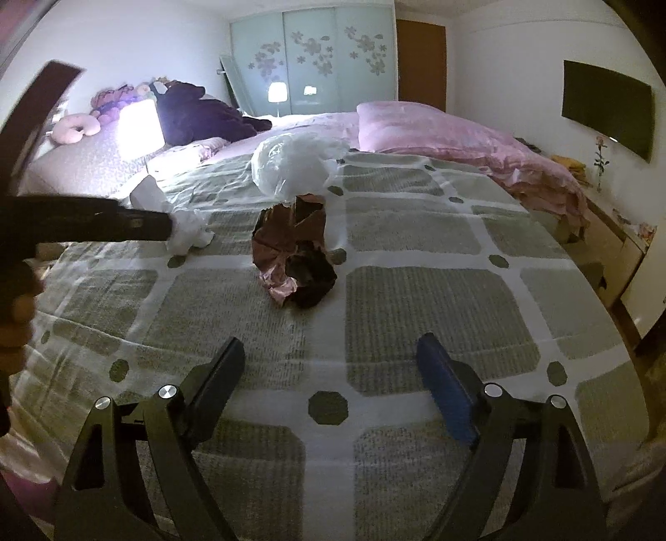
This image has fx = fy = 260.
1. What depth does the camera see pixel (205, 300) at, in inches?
5.8 in
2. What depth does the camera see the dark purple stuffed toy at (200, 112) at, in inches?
45.5 in
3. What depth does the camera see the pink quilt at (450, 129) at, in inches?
30.4 in
